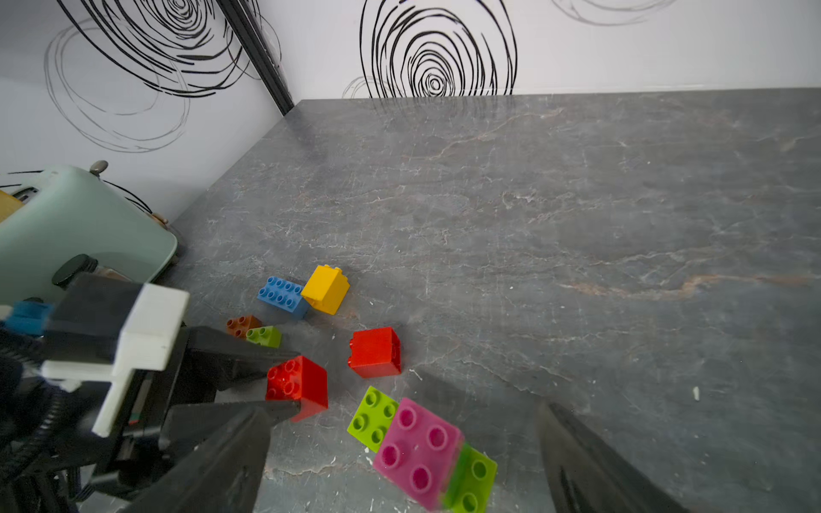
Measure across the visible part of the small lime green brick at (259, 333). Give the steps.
Actual span: about 3.6 cm
Edges: (247, 331), (281, 338)
Apparent span = sqrt((281 - 247)^2 + (338 - 331)^2) = 35 px
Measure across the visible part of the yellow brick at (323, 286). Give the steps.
Actual span: about 4.3 cm
Edges: (309, 279), (343, 297)
Apparent span = sqrt((343 - 309)^2 + (297 - 279)^2) = 38 px
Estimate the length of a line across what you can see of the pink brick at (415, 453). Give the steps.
Actual span: about 3.3 cm
Edges: (384, 439), (452, 470)
Apparent span = sqrt((452 - 384)^2 + (470 - 439)^2) = 75 px
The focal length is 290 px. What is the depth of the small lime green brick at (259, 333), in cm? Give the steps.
Distance from the camera = focal length * actual span / apparent span = 290 * 3.6 / 35 = 29.8 cm
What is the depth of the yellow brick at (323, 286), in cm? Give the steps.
Distance from the camera = focal length * actual span / apparent span = 290 * 4.3 / 38 = 32.8 cm
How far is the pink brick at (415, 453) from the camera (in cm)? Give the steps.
Distance from the camera = focal length * actual span / apparent span = 290 * 3.3 / 75 = 12.8 cm
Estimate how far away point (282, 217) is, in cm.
47.0
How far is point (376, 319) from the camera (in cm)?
31.2
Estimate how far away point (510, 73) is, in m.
0.476
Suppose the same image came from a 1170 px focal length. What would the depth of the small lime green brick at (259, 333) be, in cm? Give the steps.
Distance from the camera = focal length * actual span / apparent span = 1170 * 3.6 / 35 = 120.3 cm
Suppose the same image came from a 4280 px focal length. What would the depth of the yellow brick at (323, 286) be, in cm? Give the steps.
Distance from the camera = focal length * actual span / apparent span = 4280 * 4.3 / 38 = 484.3 cm
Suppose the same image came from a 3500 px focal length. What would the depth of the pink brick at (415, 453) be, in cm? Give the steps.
Distance from the camera = focal length * actual span / apparent span = 3500 * 3.3 / 75 = 154.0 cm
